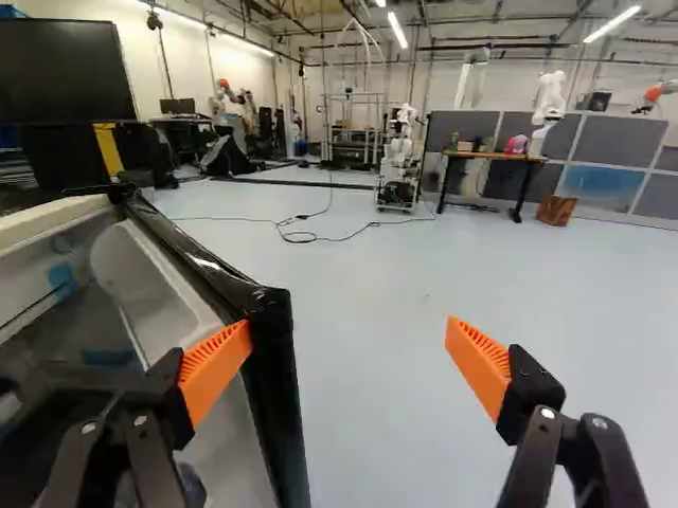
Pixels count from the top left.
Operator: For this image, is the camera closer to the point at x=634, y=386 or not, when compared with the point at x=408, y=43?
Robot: Yes
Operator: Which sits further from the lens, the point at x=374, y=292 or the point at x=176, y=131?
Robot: The point at x=176, y=131
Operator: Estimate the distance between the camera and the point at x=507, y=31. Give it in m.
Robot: Around 6.00m
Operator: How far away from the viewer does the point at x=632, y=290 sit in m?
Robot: Around 1.76m
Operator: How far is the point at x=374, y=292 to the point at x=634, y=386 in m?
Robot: Around 1.27m
